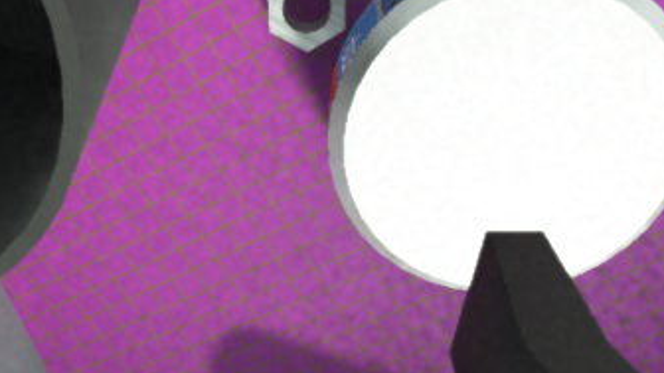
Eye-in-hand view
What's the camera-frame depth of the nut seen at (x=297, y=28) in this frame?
Its depth is about 22cm.
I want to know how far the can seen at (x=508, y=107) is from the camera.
Somewhere near 20cm.
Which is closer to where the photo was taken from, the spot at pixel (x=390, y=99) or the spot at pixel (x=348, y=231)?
The spot at pixel (x=390, y=99) is closer to the camera.
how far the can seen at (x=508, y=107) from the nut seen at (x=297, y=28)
About 6cm, straight-line.
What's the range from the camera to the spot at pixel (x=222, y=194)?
It's about 25cm away.
